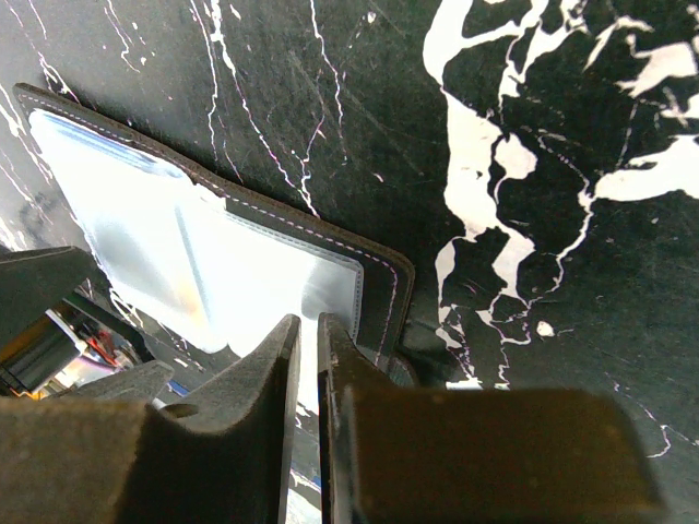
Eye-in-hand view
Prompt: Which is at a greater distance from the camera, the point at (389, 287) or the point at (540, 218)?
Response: The point at (389, 287).

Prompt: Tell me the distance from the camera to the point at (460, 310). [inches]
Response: Approximately 4.8 inches.

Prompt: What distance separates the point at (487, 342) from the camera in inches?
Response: Approximately 4.8 inches.

